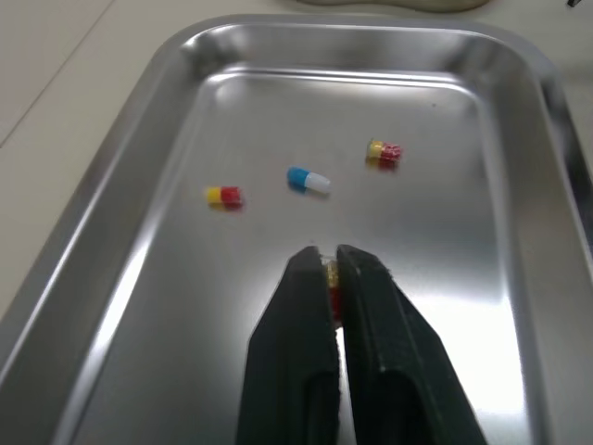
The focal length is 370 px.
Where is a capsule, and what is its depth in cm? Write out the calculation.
Pixel: (301, 178)
Edge pixels: (287, 174), (329, 187)
Span in pixels = √((329 − 287)² + (187 − 174)²) = 44 px
True span ≈ 2.1 cm
Depth = focal length × true span ÷ span in pixels = 370 × 2.1 ÷ 44 = 17.7 cm
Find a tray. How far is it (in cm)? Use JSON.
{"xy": [126, 326], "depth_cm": 14.7}
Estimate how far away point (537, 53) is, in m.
0.185
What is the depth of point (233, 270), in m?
0.158
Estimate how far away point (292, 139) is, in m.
0.196
